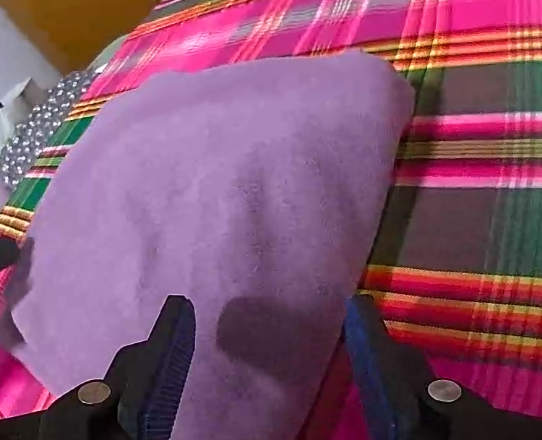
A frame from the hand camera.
I want to know how far the point at (320,45) is from the camera. [centimetres] Leave out the unit. 27.4
So how far away from us is the point at (298,248) in this picture, in centimetres? Leave out the unit. 15.0
camera distance: the point at (235,44) less than the point at (22,311)? No
Give the depth of the point at (418,420) relative to the camera. [centimetres] Leave out the unit. 7.4
How far is the point at (418,420) away from the point at (83,198), in centimetres? Leave out the unit. 20.5
What distance separates the point at (83,198) from the camera, in centimetres? Leave out the unit. 22.7
